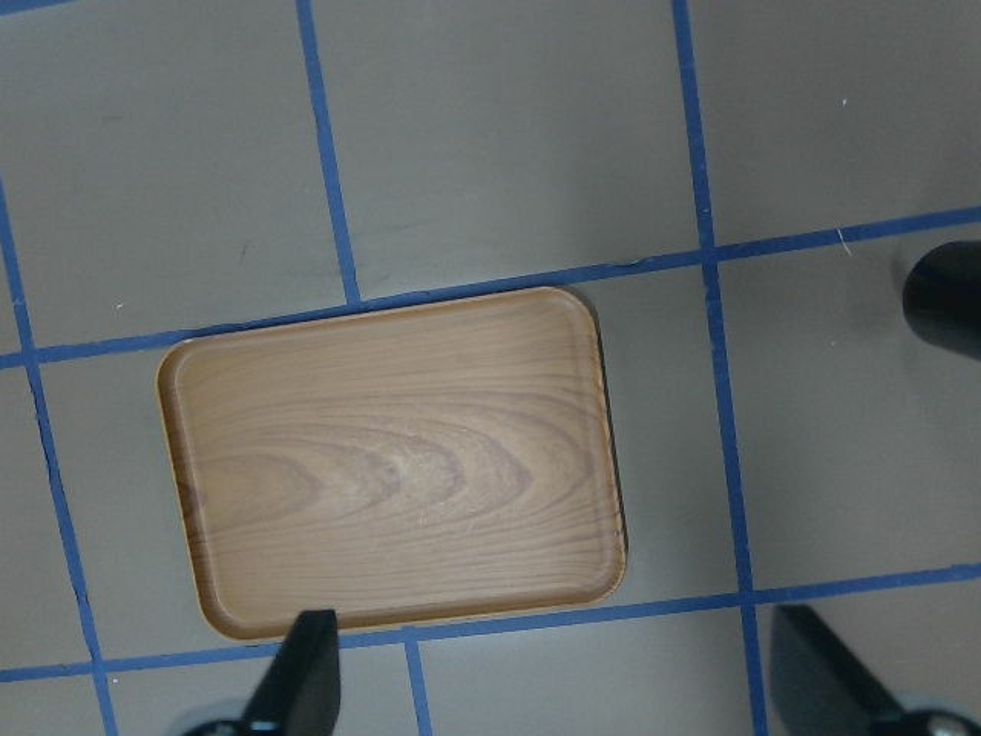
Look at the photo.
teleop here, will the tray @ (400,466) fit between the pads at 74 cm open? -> Yes.
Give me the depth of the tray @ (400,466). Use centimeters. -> 50.1 cm.
